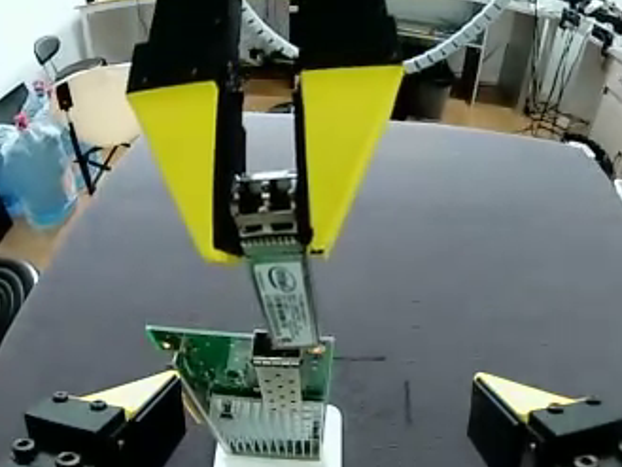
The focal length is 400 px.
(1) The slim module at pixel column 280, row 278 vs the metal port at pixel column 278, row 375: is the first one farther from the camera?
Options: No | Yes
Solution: No
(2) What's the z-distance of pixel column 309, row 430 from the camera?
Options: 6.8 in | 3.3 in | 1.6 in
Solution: 6.8 in
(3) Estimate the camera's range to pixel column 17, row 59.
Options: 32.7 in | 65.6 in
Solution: 65.6 in
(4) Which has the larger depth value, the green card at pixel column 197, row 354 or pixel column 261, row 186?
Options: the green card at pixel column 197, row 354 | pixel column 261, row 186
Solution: the green card at pixel column 197, row 354
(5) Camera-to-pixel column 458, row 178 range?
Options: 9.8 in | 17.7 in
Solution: 17.7 in
